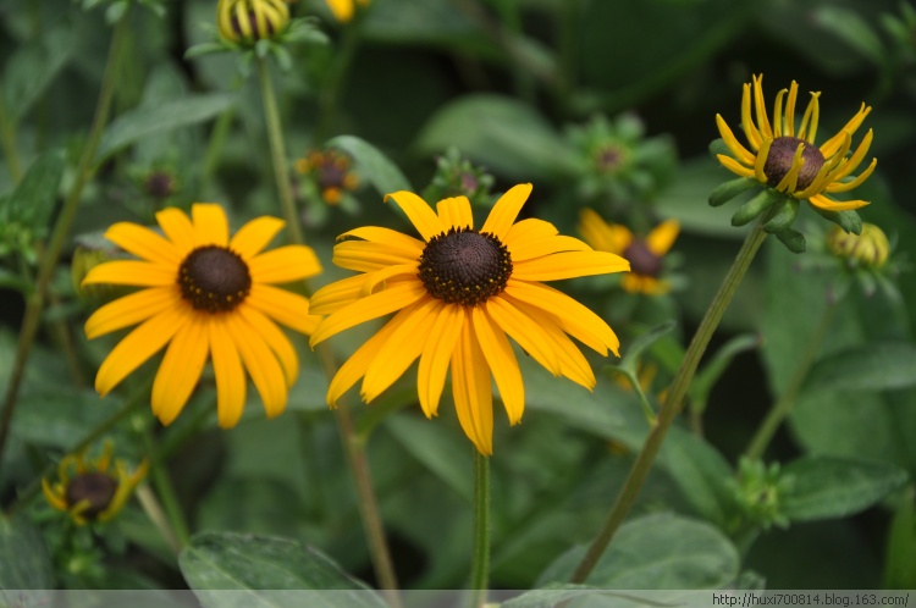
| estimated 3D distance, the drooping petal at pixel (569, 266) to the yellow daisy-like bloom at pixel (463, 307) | 2 centimetres |
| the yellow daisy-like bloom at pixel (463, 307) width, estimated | 6 centimetres |
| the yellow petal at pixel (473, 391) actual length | 3 centimetres |
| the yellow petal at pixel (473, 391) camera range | 29 centimetres |
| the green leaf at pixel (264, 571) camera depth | 33 centimetres |
